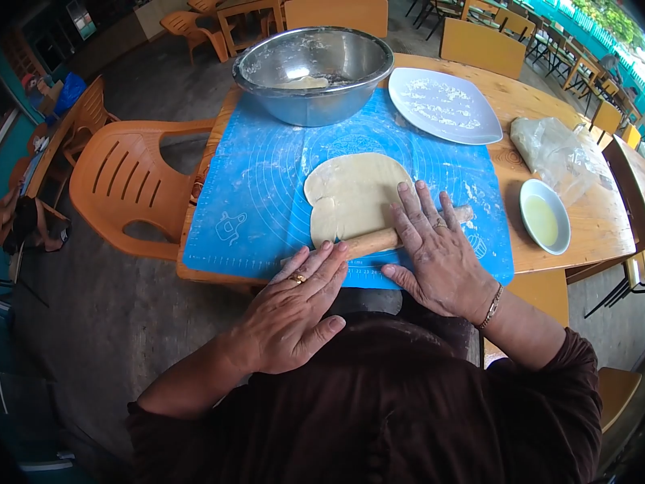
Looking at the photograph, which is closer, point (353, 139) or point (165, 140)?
point (353, 139)

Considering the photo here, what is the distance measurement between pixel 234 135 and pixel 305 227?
0.232 metres

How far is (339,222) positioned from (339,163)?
99mm

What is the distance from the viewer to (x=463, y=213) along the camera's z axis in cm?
29.9

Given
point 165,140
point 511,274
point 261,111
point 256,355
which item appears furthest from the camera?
point 165,140

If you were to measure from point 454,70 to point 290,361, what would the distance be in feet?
2.327

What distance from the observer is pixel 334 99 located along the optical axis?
31.5 cm

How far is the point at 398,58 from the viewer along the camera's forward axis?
46.8 cm

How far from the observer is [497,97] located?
421mm

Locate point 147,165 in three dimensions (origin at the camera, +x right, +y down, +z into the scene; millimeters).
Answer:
(-674, -289, 748)

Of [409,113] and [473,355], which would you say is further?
[473,355]

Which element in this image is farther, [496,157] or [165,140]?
[165,140]

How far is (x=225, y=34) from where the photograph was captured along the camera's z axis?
1355 mm

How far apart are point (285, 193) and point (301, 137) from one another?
11.1cm

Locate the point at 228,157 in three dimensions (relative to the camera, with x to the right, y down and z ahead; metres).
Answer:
(-0.160, -0.142, 0.383)

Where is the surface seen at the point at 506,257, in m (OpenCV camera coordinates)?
(0.277, 0.025, 0.297)

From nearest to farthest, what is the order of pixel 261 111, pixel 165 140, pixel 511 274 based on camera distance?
pixel 511 274
pixel 261 111
pixel 165 140

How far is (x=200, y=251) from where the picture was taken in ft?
1.088

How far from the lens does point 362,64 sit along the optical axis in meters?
0.355

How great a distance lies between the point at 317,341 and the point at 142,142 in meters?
0.964

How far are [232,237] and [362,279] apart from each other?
0.616 feet

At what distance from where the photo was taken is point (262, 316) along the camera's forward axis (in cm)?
24.4

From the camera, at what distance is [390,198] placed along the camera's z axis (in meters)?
0.344
